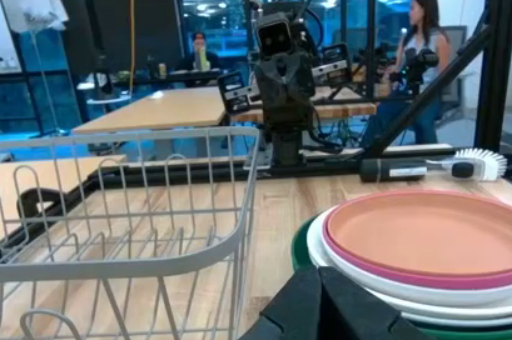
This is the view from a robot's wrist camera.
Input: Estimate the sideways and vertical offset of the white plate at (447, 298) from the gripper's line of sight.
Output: Right 0.106 metres; down 0.095 metres
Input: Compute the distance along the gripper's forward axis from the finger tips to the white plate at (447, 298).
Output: 0.150 metres
